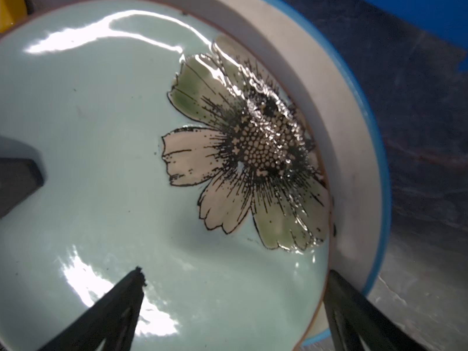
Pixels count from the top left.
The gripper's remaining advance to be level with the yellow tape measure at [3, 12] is 7.8 inches.
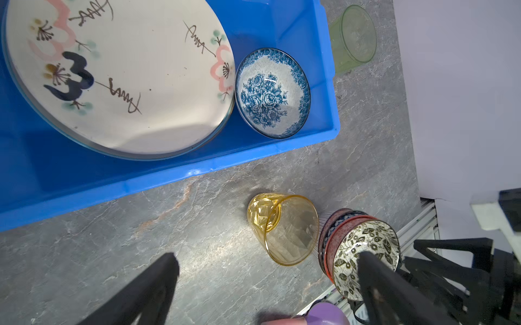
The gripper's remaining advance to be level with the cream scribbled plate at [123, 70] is 6.4 inches.
